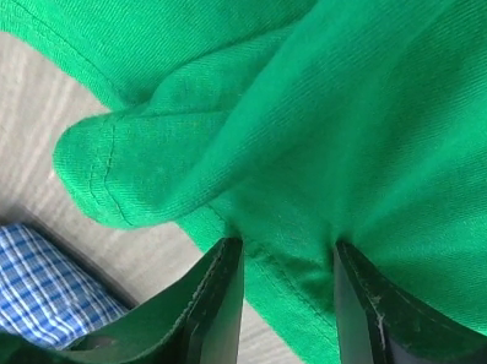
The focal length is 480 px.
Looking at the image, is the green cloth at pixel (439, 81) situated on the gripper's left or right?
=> right
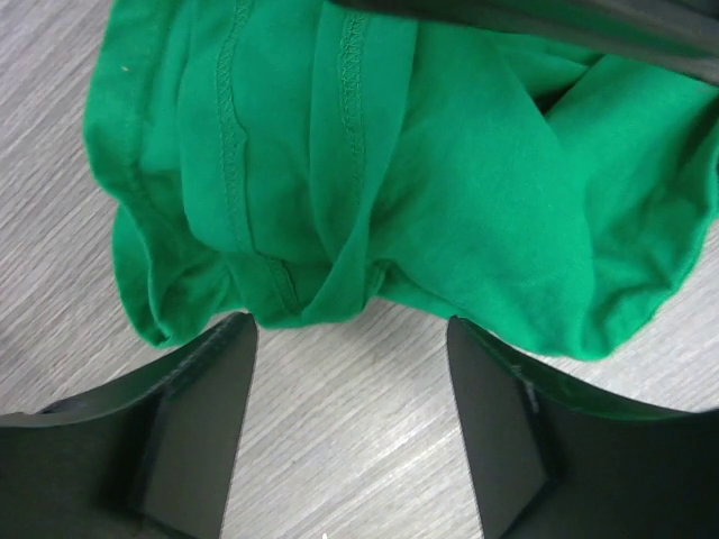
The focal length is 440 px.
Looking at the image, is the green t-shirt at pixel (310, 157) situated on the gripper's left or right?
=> left
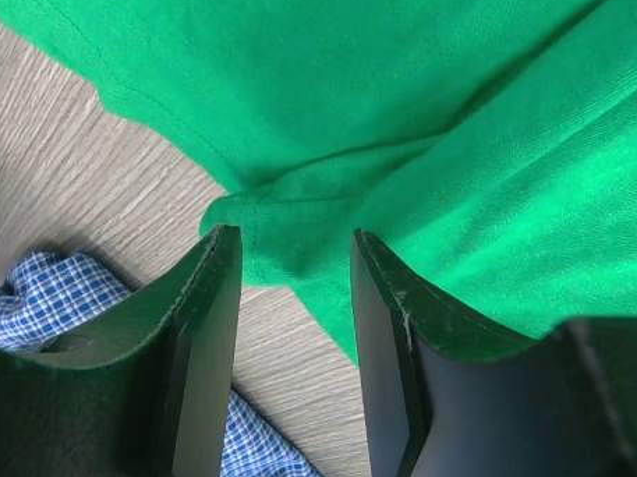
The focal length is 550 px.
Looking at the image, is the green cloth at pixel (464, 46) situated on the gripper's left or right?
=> right
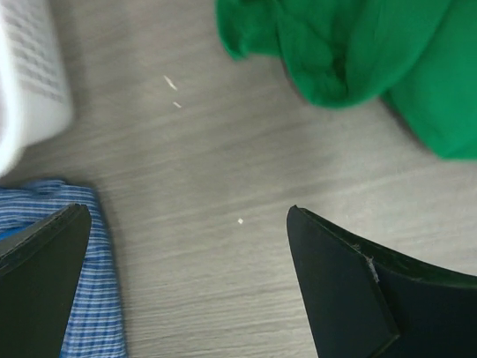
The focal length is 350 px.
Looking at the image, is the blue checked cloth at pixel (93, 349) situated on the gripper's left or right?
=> left
